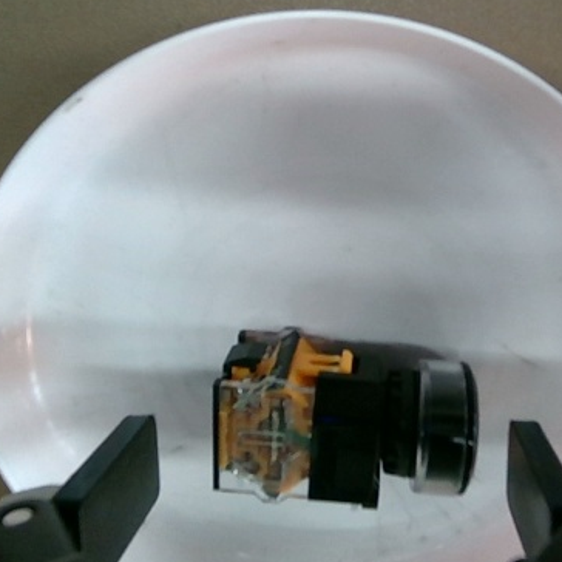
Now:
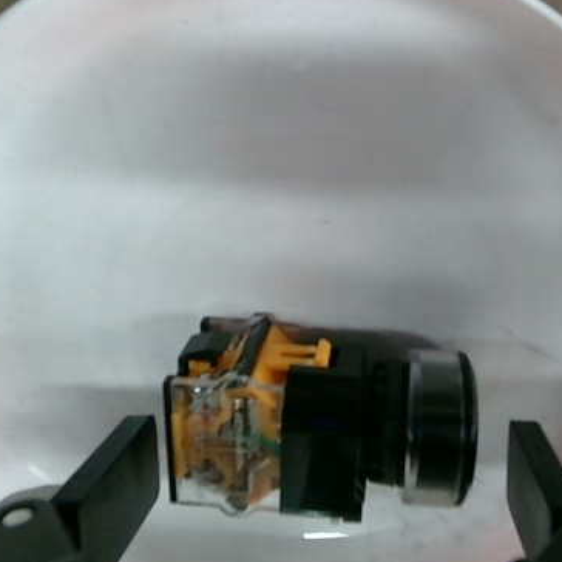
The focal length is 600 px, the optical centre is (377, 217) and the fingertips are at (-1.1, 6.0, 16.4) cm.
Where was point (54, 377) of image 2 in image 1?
[109, 378]
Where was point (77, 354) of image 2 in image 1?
[130, 359]
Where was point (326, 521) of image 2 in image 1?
[347, 507]
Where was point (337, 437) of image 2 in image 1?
[358, 433]
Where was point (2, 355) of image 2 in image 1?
[64, 359]
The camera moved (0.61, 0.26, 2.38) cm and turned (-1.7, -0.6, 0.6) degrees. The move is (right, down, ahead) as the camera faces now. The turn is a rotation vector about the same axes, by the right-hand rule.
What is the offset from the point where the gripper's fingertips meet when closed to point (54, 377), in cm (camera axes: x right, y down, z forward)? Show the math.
In image 1: (109, 378)
Lens distortion: small
Corrected for the turn = (109, 378) rotated by (1.7, 0.6, -0.6) degrees = (120, 361)
Parallax in x = 120 - 54 = 66 px
Pixels from centre = 120 - 377 = -257 px
Depth = (focal length * move right - pixels from centre * move ahead) / parallax = (600 * 0.61 - (-257) * 2.38) / 66 = (366 - (-611.66)) / 66 = 977.66 / 66 = 14.8 cm
Right of the camera = (x - centre x) * depth / focal length = (54 - 377) * 14.8 / 600 = -8.0 cm
Down from the camera = (y - centre y) * depth / focal length = (377 - 217) * 14.8 / 600 = 3.9 cm
From the fingertips = (right, down, depth) - fingertips = (-8.0, 3.9, 14.8) - (-1.1, 6.0, 16.4) = (-6.9, -2.1, -1.6) cm
Is that point where the fingertips would close? no
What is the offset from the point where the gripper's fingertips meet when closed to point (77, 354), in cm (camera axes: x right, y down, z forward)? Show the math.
In image 1: (130, 359)
Lens distortion: small
Corrected for the turn = (130, 359) rotated by (1.7, 0.6, -0.6) degrees = (140, 342)
Parallax in x = 140 - 77 = 63 px
Pixels from centre = 140 - 377 = -237 px
Depth = (focal length * move right - pixels from centre * move ahead) / parallax = (600 * 0.61 - (-237) * 2.38) / 63 = (366 - (-564.06)) / 63 = 930.06 / 63 = 14.8 cm
Right of the camera = (x - centre x) * depth / focal length = (77 - 377) * 14.8 / 600 = -7.4 cm
Down from the camera = (y - centre y) * depth / focal length = (354 - 217) * 14.8 / 600 = 3.4 cm
From the fingertips = (right, down, depth) - fingertips = (-7.4, 3.4, 14.8) - (-1.1, 6.0, 16.4) = (-6.3, -2.6, -1.6) cm
Is that point where the fingertips would close? no
